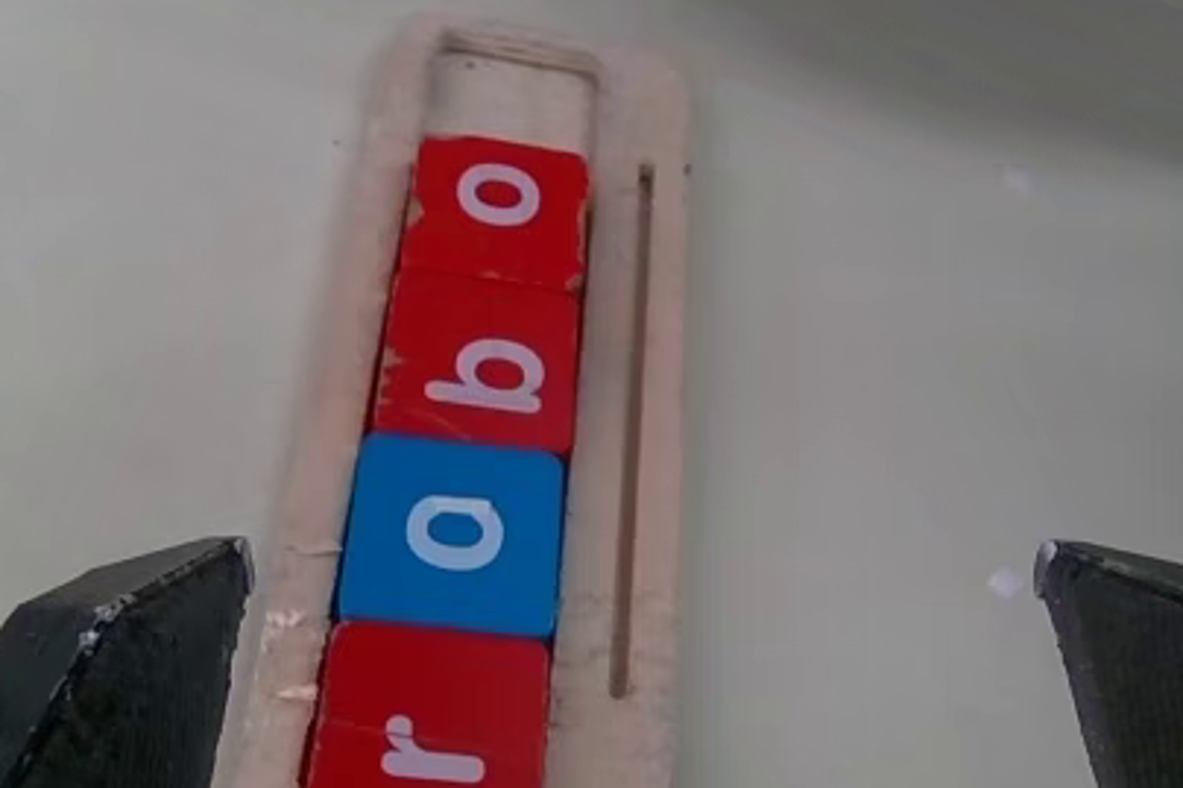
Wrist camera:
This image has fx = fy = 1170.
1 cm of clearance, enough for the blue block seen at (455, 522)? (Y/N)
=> N
